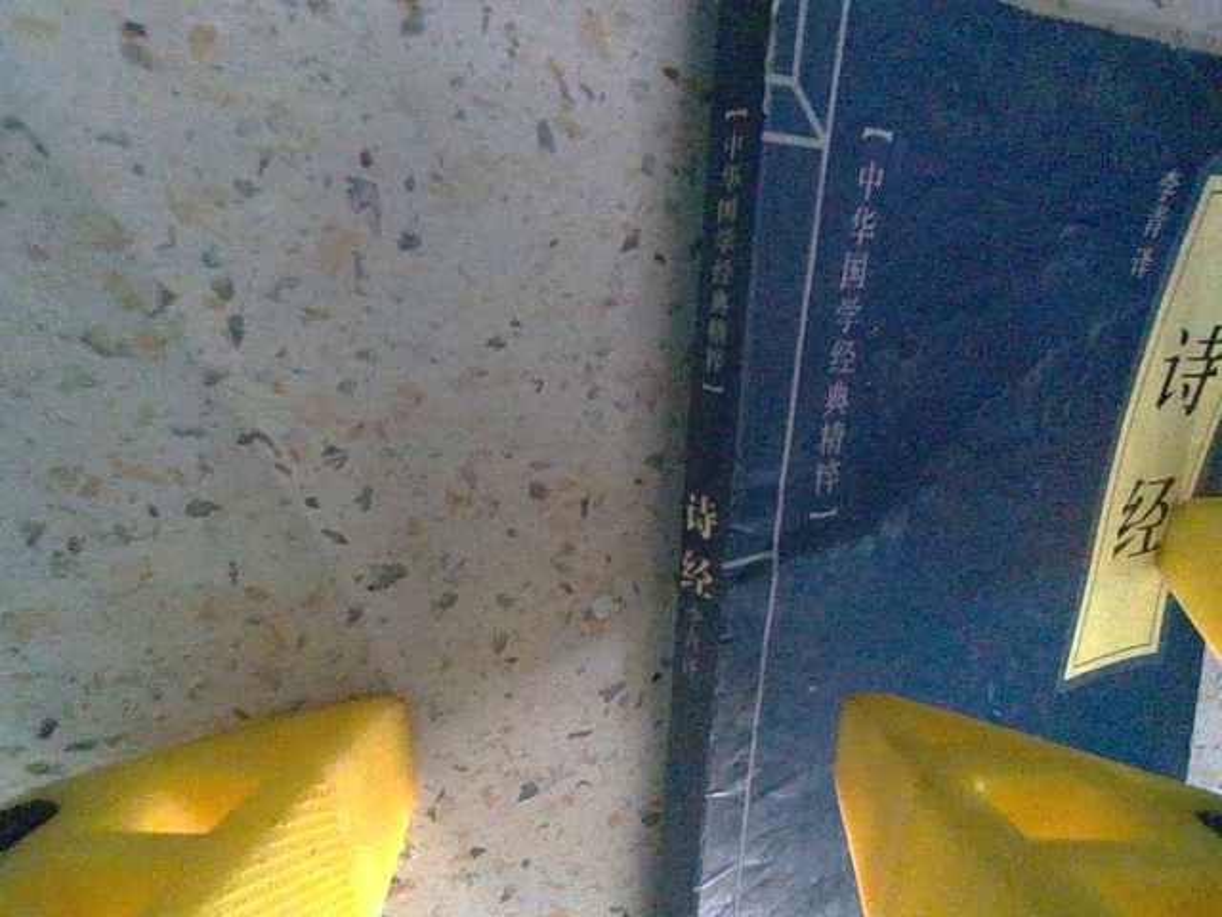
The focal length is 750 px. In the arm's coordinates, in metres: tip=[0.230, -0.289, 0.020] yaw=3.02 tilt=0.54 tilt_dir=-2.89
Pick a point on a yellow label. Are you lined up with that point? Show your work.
Yellow label: pixel (1173, 409)
Spot straight below the gripper: (583, 687)
Offset right in the picture: about 0.114 m
Offset up in the picture: about 0.029 m
Picture right, in the arm's axes = (cos(yaw), sin(yaw)) = (cos(3.02), sin(3.02)) = (-0.993, 0.121)
Picture up, in the arm's axes = (-sin(yaw), cos(yaw)) = (-0.121, -0.993)
Move = offset right * picture right + offset up * picture up = 0.114 * (-0.993, 0.121) + 0.029 * (-0.121, -0.993) = (-0.117, -0.015) m
Goal = tip + move = (0.230, -0.289) + (-0.117, -0.015) = (0.113, -0.304) m
Length of the move = sqrt((-0.117)^2 + (-0.015)^2) = 0.118 m
Lined up (within 0.02 m)? 0.118 >= 0.02, so no
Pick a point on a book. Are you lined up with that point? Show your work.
Book: pixel (957, 390)
Spot straight below the gripper: (583, 687)
Offset right in the picture: about 0.057 m
Offset up in the picture: about 0.037 m
Picture right, in the arm's axes = (cos(yaw), sin(yaw)) = (cos(3.02), sin(3.02)) = (-0.993, 0.121)
Picture up, in the arm's axes = (-sin(yaw), cos(yaw)) = (-0.121, -0.993)
Move = offset right * picture right + offset up * picture up = 0.057 * (-0.993, 0.121) + 0.037 * (-0.121, -0.993) = (-0.061, -0.030) m
Goal = tip + move = (0.230, -0.289) + (-0.061, -0.030) = (0.169, -0.319) m
Length of the move = sqrt((-0.061)^2 + (-0.030)^2) = 0.068 m
Lined up (within 0.02 m)? 0.068 >= 0.02, so no
